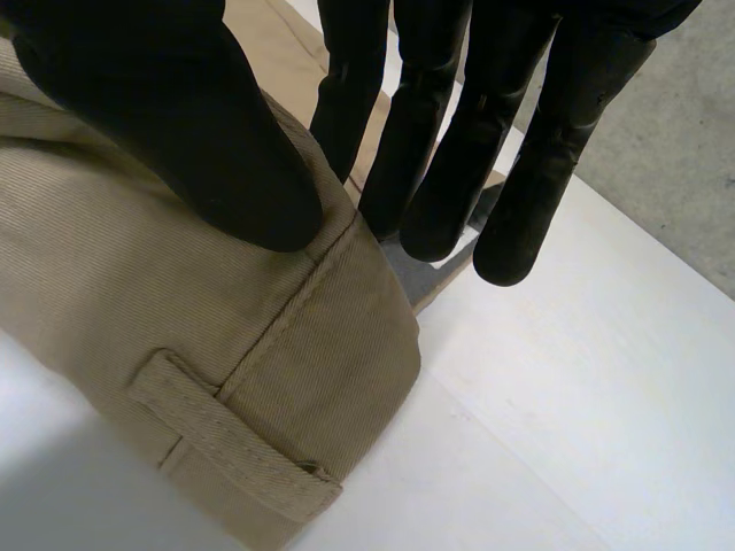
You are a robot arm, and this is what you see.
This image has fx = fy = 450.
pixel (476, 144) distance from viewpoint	12.4 cm.
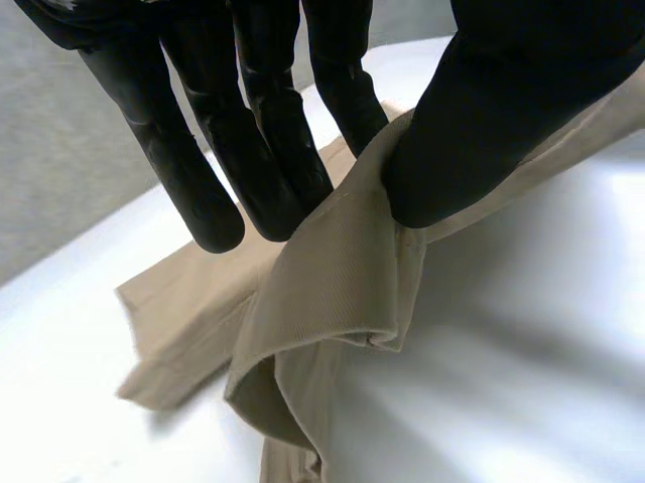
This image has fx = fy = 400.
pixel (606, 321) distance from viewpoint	25.3 cm.
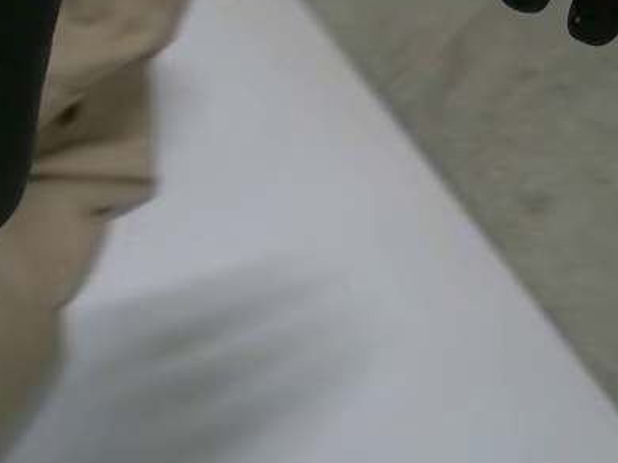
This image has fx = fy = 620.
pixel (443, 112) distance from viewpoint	70.4 cm.
